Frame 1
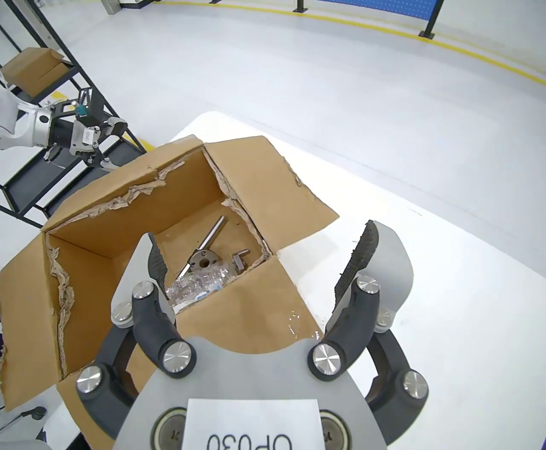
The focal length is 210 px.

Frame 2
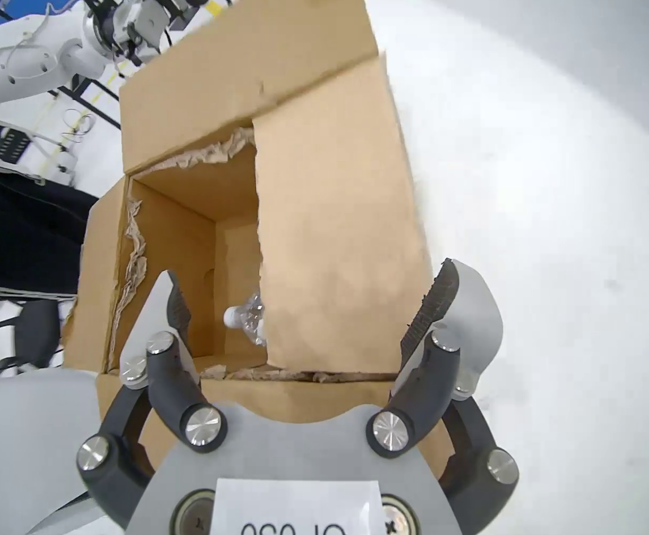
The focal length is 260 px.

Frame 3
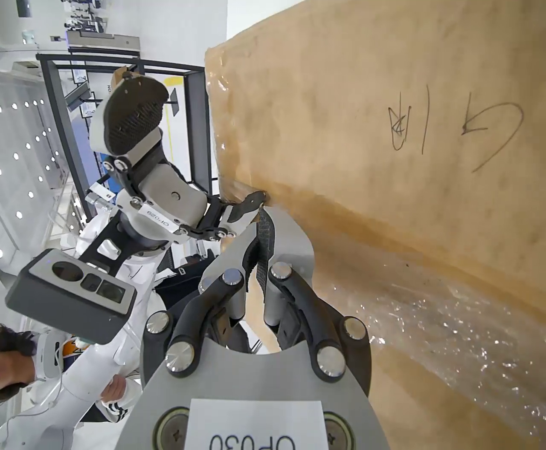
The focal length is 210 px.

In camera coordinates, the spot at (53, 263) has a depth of 0.13 metres.
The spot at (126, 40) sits 2.71 metres from the camera.
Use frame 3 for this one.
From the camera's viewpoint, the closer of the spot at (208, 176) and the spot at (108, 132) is the spot at (108, 132).
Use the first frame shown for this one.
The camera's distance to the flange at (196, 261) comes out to 0.41 metres.
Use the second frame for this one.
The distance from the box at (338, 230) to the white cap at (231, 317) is 0.21 metres.
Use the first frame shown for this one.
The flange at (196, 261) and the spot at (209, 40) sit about 2.74 metres from each other.
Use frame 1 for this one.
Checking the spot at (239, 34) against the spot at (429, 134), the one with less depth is the spot at (429, 134).
